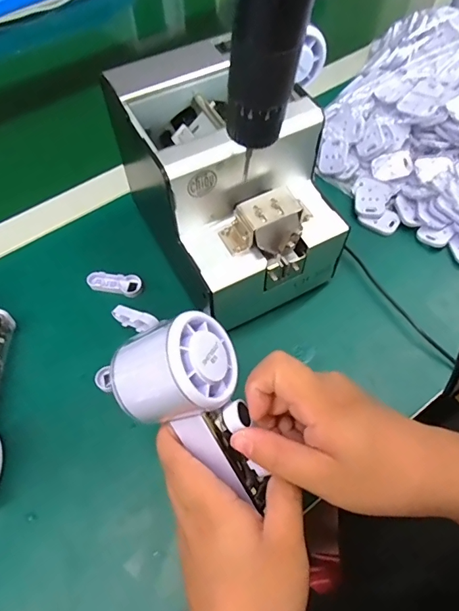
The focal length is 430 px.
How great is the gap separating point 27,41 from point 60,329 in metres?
0.667

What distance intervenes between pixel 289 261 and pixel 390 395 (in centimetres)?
14.0

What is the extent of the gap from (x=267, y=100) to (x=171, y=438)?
203 millimetres

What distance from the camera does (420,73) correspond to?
1.545 feet

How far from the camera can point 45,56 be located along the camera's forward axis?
0.810 m

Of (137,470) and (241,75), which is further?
(137,470)

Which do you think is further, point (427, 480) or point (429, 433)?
point (429, 433)

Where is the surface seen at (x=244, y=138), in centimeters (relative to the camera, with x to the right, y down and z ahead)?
(0.9, -9.6, 24.7)

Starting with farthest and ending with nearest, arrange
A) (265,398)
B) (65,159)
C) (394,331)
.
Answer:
(65,159) → (394,331) → (265,398)

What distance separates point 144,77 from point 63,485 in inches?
12.23

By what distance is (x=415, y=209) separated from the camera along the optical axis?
43.0cm

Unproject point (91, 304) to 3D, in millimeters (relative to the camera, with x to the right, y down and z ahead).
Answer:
(-126, -1, 392)

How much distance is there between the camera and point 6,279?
39.7 centimetres

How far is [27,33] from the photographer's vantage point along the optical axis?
75.9 centimetres

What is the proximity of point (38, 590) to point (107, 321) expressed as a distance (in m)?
0.203

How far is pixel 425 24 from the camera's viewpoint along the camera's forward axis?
491 mm

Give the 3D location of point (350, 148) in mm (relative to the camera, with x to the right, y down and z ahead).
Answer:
(132, -171, 467)

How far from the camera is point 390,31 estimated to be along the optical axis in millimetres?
527

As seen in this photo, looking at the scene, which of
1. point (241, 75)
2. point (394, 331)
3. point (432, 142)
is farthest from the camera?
point (432, 142)

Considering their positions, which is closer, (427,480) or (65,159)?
(427,480)

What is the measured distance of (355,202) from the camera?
1.474 ft

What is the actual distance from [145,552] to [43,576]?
0.229 ft

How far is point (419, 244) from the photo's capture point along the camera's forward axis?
0.429 metres
